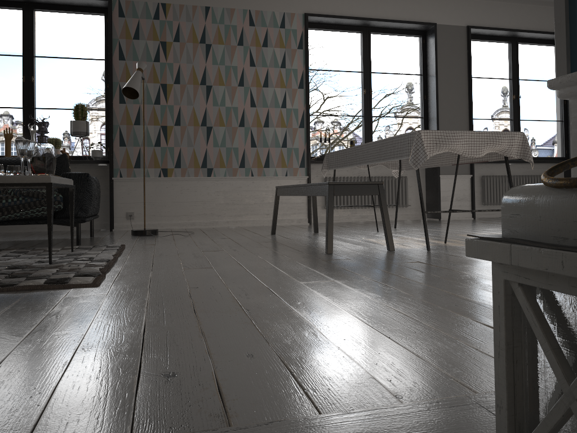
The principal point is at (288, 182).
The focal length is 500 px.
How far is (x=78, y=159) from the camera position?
18.7 feet

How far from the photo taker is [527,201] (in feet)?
1.98

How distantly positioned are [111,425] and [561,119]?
8005 mm

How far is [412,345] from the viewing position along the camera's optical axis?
125cm

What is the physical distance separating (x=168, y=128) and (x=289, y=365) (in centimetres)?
497

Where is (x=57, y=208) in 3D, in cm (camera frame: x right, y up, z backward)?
(-179, -20, -387)

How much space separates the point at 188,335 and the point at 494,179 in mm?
6509

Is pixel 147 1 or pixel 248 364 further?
pixel 147 1

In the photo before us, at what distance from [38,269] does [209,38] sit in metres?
4.04

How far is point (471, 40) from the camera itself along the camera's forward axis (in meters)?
7.05

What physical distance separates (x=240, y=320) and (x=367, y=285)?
714mm

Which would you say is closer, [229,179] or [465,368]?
[465,368]

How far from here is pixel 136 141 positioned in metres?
5.68

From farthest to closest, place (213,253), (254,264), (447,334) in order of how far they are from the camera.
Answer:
(213,253), (254,264), (447,334)

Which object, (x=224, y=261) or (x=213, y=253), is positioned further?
(x=213, y=253)

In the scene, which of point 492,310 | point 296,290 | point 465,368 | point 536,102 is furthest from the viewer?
point 536,102

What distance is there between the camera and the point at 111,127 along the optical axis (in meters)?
5.60

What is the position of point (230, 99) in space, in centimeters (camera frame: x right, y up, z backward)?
(-70, 99, -596)

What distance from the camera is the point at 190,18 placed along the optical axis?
5870 mm

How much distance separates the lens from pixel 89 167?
582 centimetres

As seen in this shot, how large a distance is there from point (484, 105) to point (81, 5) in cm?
4167

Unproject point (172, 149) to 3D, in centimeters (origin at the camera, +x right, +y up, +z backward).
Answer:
(-135, 38, -578)

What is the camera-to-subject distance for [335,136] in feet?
128
